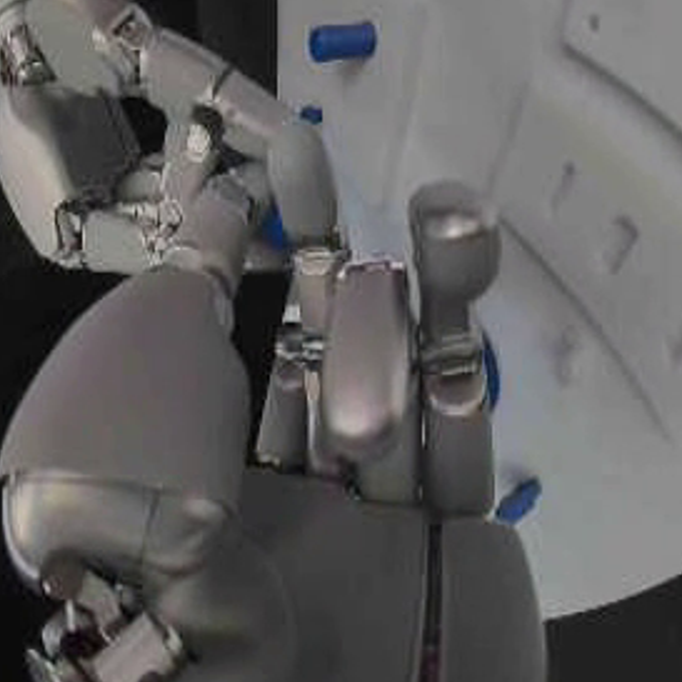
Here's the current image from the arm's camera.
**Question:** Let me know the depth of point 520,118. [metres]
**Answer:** 0.122 metres

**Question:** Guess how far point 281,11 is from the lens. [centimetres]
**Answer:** 21.7 centimetres

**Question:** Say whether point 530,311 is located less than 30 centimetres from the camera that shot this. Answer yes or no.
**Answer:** Yes

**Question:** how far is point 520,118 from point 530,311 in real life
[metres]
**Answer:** 0.069 metres

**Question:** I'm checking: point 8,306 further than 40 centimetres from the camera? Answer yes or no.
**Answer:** Yes

